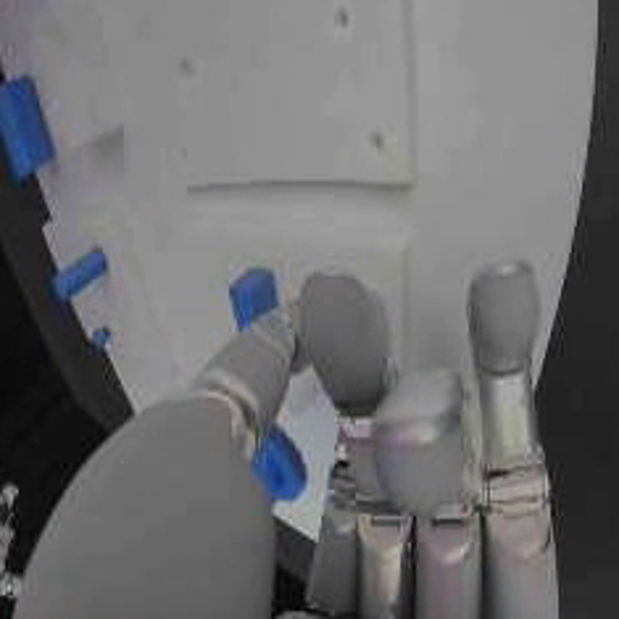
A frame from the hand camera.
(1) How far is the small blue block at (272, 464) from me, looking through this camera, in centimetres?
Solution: 21.1 centimetres
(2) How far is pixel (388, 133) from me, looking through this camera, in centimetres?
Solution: 10.4 centimetres
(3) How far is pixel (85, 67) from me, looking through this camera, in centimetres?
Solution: 15.4 centimetres
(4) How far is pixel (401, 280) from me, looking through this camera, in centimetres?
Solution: 12.1 centimetres
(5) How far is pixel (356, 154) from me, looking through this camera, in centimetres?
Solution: 11.2 centimetres
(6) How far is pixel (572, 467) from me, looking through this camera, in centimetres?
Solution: 12.2 centimetres
